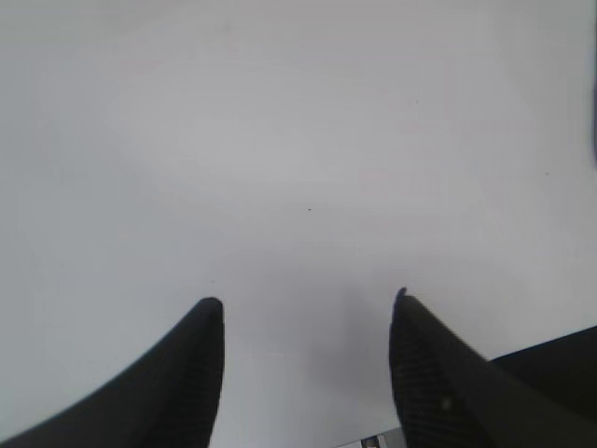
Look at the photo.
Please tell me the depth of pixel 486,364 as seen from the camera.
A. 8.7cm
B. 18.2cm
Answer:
A
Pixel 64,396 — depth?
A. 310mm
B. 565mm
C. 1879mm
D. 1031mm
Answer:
A
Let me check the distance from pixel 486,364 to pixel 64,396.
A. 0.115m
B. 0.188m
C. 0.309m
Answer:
C
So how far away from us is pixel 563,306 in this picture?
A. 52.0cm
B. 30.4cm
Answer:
B
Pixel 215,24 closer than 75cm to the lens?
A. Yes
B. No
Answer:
A
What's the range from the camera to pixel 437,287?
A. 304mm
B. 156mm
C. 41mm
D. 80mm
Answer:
A
